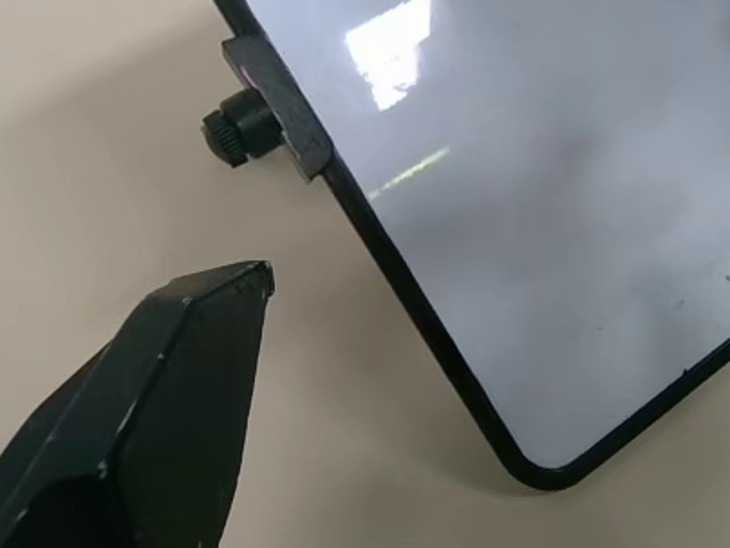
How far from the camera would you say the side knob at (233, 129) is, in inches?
Around 5.7 in.
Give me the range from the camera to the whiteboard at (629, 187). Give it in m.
Around 0.160 m.
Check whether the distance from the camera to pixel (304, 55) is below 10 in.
Yep.
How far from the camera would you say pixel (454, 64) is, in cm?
Around 15.4 cm.
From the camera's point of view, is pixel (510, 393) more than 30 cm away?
Nope.
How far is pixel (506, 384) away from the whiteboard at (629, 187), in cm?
Around 5.4 cm.
